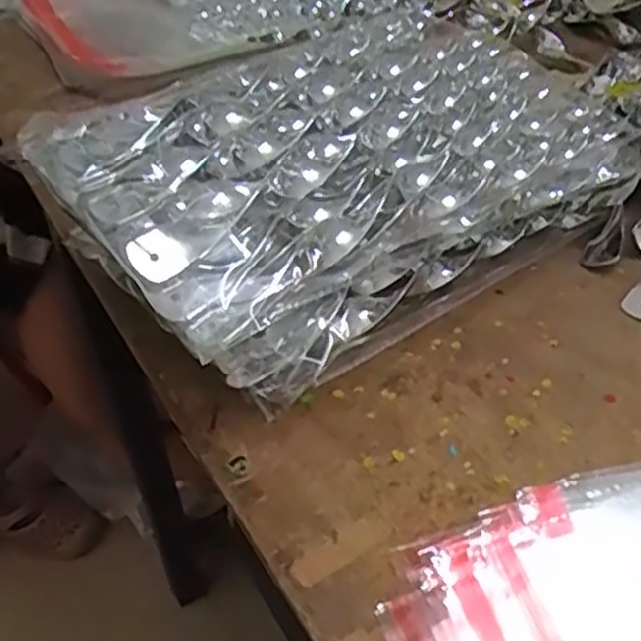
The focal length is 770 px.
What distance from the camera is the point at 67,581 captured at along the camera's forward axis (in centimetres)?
112.3

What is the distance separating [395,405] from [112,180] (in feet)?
0.594

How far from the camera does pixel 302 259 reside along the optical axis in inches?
14.04

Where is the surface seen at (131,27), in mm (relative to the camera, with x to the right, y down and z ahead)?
(-224, -348, 912)

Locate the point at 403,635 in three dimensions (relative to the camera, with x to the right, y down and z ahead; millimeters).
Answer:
(33, 123, 307)

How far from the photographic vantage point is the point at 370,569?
337 millimetres

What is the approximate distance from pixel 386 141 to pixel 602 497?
208 mm

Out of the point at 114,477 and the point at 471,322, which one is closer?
the point at 471,322

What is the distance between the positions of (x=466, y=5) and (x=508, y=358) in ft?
1.440

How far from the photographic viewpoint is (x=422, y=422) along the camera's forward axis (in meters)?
0.394

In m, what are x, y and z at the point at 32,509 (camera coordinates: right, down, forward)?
(-0.402, 0.264, 1.106)

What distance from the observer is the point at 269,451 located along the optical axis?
386 millimetres

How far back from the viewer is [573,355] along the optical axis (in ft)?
1.400

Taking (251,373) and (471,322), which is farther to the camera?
(471,322)

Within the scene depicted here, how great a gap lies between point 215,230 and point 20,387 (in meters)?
0.803

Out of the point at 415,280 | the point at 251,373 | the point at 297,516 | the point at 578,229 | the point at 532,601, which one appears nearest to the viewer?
the point at 532,601

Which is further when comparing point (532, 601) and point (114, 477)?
point (114, 477)

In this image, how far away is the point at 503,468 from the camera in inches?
14.77

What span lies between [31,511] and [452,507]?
89.7cm

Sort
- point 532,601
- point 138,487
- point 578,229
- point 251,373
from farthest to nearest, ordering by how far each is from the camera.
point 138,487 > point 578,229 > point 251,373 > point 532,601

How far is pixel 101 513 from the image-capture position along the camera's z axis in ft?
3.619

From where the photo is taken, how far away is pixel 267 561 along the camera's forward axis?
1.135ft
